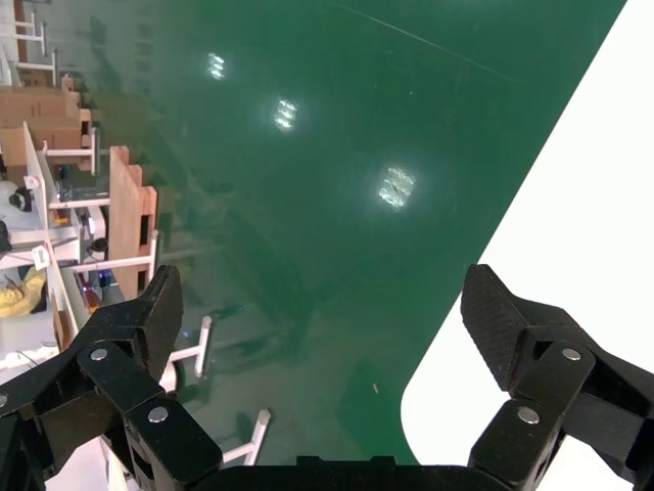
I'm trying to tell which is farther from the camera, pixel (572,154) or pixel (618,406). I think pixel (572,154).
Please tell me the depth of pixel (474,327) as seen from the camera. Approximately 152 mm.
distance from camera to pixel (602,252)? It's roughly 261 mm from the lens.
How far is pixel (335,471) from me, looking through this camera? Approximately 72 mm.
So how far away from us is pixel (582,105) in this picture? 256 mm.
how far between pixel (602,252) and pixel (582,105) roughly 82 mm
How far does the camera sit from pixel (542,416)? That's 86 mm.
